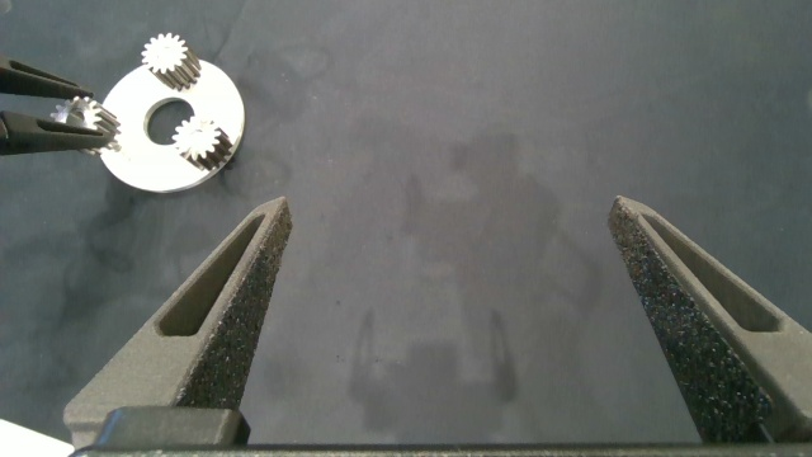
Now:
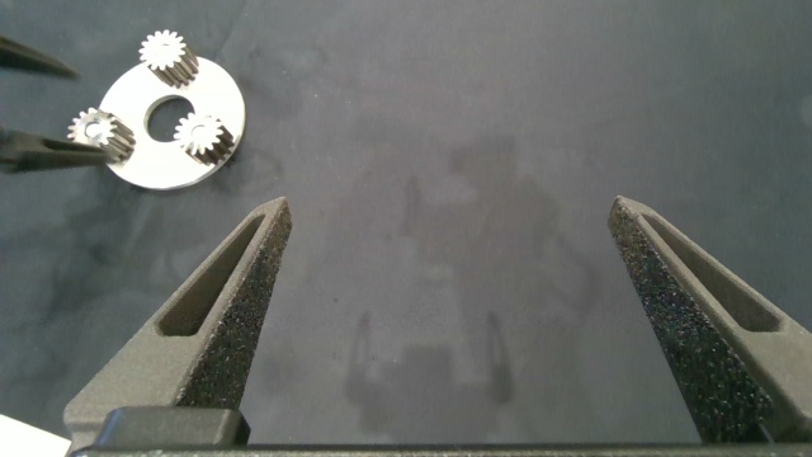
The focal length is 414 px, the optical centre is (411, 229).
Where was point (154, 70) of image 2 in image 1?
[155, 73]
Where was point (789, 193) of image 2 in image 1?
[793, 188]
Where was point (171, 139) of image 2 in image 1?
[171, 141]
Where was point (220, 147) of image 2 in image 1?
[220, 149]
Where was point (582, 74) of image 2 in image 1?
[583, 71]
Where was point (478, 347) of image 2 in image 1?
[482, 347]
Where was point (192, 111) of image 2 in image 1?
[192, 113]
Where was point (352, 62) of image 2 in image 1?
[351, 63]
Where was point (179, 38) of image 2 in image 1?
[181, 42]
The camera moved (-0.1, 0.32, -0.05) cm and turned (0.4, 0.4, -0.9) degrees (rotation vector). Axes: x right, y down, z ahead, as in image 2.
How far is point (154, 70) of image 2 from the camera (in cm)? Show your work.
Same point in image 1: (155, 73)
Lens distortion: small
Without the rotation = (155, 73) rotated by (-0.4, -0.4, 0.9) degrees = (154, 72)
Parallax in y = 72 - 70 = 2 px, too small to triangulate
Depth: about 37.3 cm
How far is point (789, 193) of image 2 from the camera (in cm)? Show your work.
Same point in image 1: (793, 188)
Lens distortion: small
Without the rotation = (793, 188) rotated by (-0.4, -0.4, 0.9) degrees = (788, 197)
Parallax in y = 197 - 193 = 4 px, too small to triangulate
Depth: about 36.6 cm
